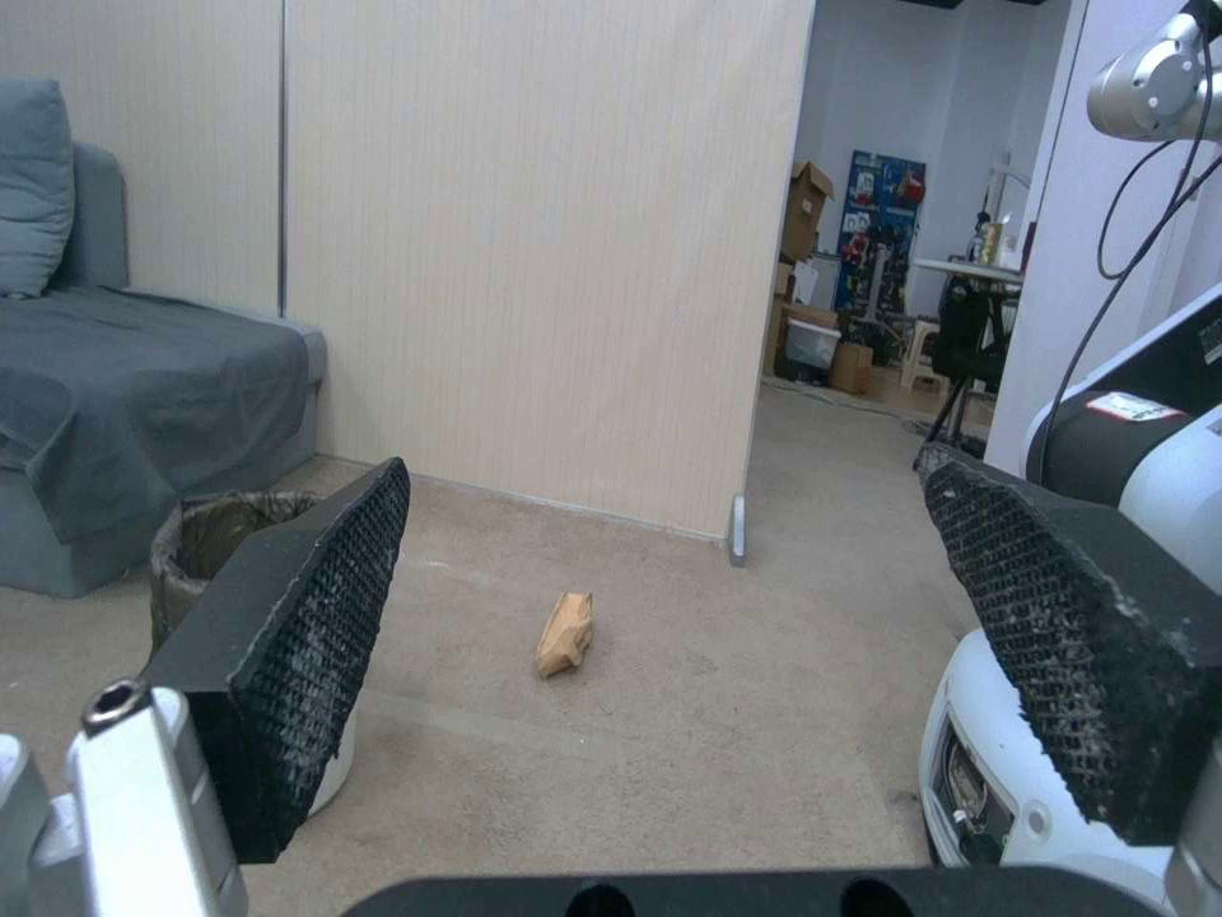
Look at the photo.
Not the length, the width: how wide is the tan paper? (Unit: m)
0.091
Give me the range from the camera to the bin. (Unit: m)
0.783
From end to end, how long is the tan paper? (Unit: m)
0.164
